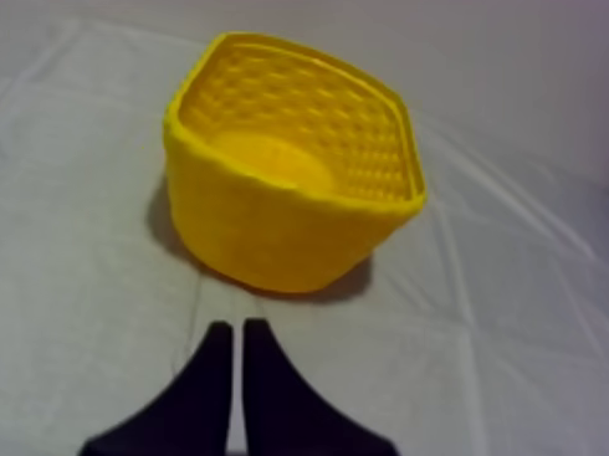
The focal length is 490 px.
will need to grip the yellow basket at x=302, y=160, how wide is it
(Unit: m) Just about 0.160 m.
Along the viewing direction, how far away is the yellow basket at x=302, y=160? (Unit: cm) 46.9 cm from the camera.
